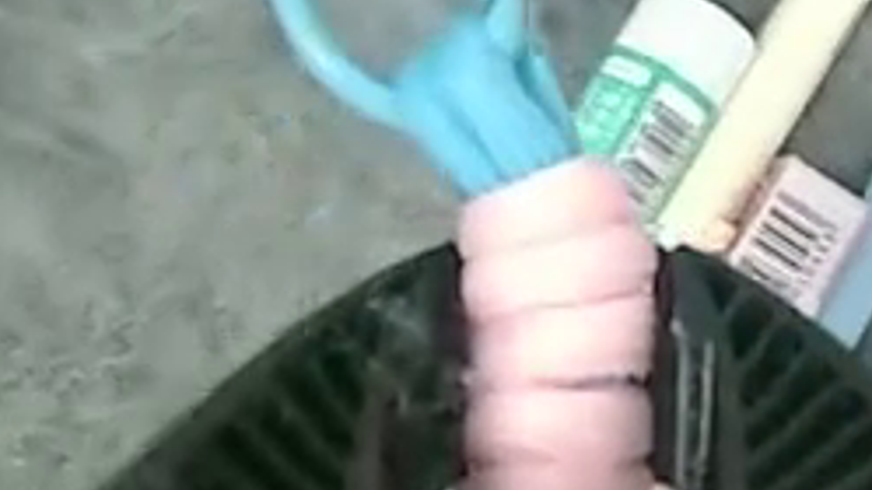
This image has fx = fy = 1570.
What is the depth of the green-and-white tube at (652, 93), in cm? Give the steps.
Physical size ≈ 1.9 cm
Endpoints: (599, 61), (707, 127)
Size in pixels = sqrt((707 - 599)^2 + (127 - 61)^2) = 127 px
Depth = focal length * physical size / size in pixels = 1570 * 1.9 / 127 = 23.5 cm
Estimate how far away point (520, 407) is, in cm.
12.5
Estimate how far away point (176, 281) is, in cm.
23.1
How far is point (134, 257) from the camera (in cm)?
23.0
